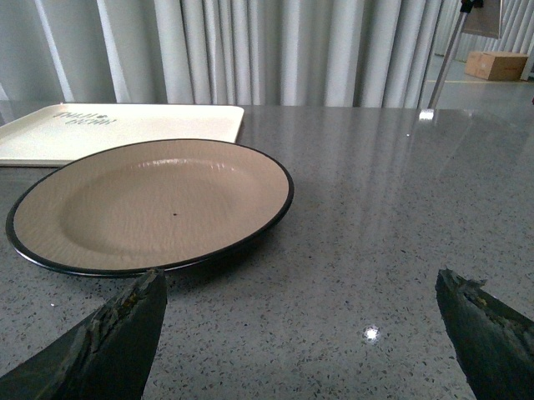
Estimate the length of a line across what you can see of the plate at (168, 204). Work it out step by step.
True span: about 21.2 cm
Edge pixels: (6, 229), (293, 185)
Apparent span = sqrt((293 - 6)^2 + (229 - 185)^2) = 290 px
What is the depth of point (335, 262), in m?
0.269
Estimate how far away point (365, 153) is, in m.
0.478
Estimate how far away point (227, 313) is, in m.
0.223
